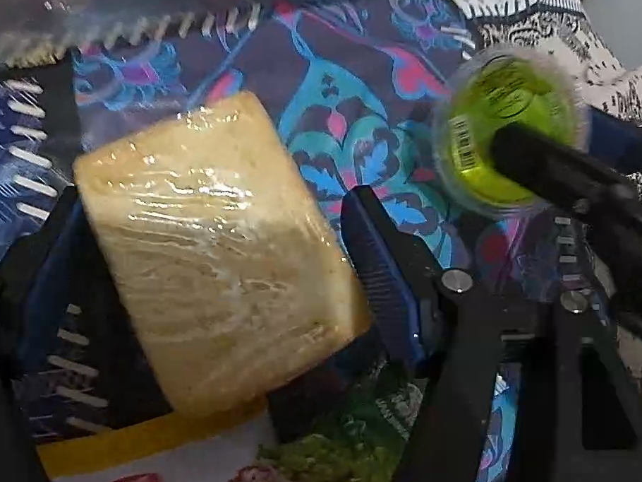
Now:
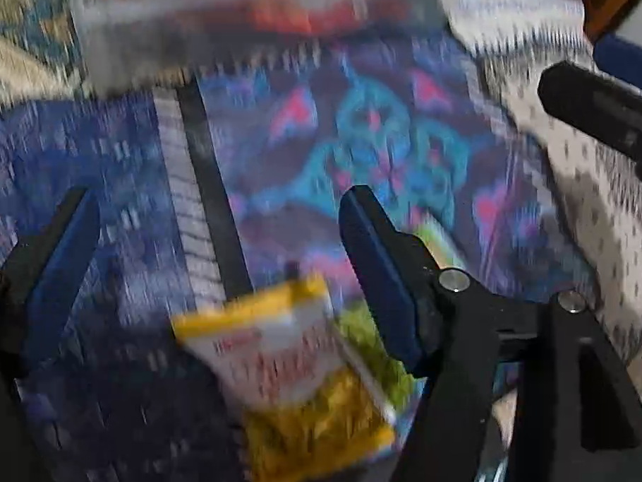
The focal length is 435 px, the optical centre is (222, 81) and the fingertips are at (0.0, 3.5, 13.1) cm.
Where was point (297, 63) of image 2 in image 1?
[224, 35]
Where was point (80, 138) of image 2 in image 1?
out of view
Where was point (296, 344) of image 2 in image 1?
out of view
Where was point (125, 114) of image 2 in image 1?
out of view
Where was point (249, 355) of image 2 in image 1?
out of view
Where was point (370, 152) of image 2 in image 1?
[328, 170]
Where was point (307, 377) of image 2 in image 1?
out of view
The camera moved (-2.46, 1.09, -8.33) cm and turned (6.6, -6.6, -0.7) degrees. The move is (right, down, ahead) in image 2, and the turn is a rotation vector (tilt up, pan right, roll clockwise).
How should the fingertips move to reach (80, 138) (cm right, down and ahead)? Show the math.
Match in image 1: out of view, so can't triangulate
Depth by eye ≈ 22.2 cm
Right of the camera ≈ -7.5 cm
Down from the camera ≈ 3.0 cm
From the fingertips = (right, down, depth) - fingertips = (-7.5, 3.0, 22.2) - (0.0, 3.5, 13.1) = (-7.5, -0.5, 9.1) cm
Is that point where the fingertips would close? no
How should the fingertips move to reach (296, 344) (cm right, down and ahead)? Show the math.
Match in image 1: out of view, so can't triangulate
Depth by eye ≈ 14.4 cm
Right of the camera ≈ 2.9 cm
Down from the camera ≈ 10.1 cm
From the fingertips = (right, down, depth) - fingertips = (2.9, 10.1, 14.4) - (0.0, 3.5, 13.1) = (2.9, 6.6, 1.3) cm
Is that point where the fingertips would close? no
